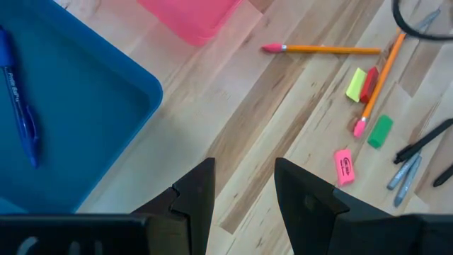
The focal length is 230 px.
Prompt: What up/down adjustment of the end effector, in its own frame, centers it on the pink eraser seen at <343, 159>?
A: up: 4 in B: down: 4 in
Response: B: down: 4 in

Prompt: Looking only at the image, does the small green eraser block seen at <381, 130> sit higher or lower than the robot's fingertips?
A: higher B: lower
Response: A: higher

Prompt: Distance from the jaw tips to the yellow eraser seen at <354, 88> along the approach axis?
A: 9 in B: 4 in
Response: A: 9 in

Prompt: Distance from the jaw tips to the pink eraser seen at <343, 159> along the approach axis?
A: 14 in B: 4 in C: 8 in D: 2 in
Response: C: 8 in

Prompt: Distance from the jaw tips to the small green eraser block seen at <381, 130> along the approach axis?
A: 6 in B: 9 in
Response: B: 9 in

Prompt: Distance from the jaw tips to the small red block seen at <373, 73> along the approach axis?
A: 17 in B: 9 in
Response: B: 9 in

